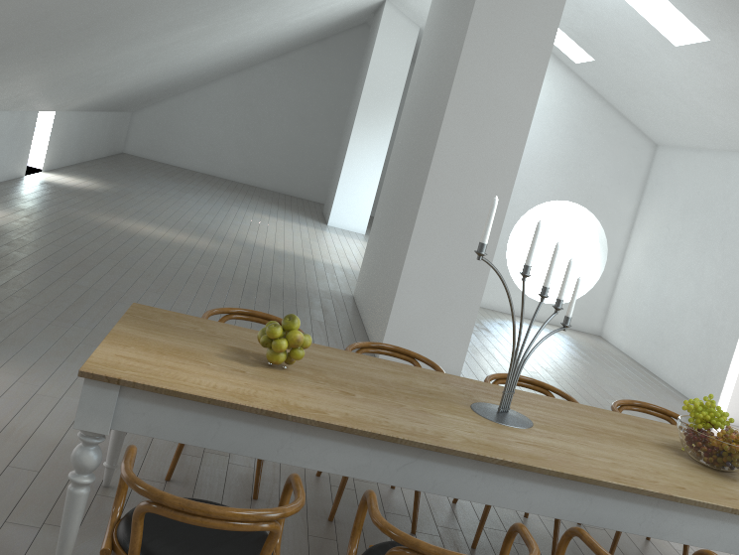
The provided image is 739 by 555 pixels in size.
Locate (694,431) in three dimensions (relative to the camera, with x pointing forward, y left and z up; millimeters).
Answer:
(3518, -1316, -622)

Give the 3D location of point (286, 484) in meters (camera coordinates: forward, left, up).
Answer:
(2.81, 0.26, -0.65)

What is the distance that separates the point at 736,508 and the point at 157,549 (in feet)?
6.70

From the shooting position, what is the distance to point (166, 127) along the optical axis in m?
19.4

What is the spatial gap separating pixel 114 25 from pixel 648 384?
6.31m

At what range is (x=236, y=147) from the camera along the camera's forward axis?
19.6m

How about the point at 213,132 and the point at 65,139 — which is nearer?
the point at 65,139

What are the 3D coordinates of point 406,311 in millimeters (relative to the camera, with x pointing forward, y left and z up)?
(7157, -300, -273)

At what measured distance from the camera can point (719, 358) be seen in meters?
8.62

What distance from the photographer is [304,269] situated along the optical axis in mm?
10666

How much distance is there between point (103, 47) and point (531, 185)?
17.7 feet

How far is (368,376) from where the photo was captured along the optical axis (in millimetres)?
3653

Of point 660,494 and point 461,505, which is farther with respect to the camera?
point 461,505

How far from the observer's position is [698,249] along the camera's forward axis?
9.52 metres

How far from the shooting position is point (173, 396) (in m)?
2.95

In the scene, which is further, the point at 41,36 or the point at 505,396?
the point at 41,36

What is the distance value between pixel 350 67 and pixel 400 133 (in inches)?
423

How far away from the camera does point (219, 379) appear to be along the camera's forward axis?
3.12 m

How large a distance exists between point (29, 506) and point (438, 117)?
458 centimetres

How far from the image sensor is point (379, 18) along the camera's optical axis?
624 inches

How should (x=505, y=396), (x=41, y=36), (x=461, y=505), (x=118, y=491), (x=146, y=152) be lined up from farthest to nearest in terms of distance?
(x=146, y=152) > (x=41, y=36) > (x=461, y=505) > (x=505, y=396) > (x=118, y=491)

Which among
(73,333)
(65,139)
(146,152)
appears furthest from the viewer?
(146,152)

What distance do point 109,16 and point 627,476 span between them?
567 centimetres
